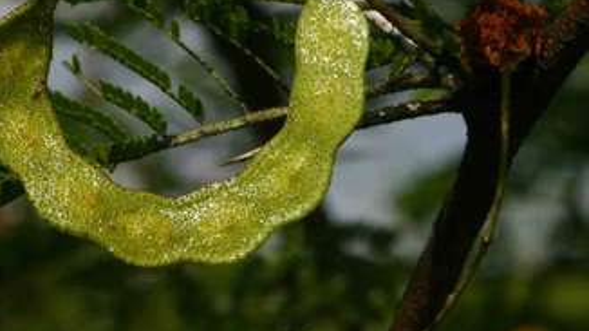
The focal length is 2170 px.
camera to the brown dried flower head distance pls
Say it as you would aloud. three hundred fifty-eight millimetres
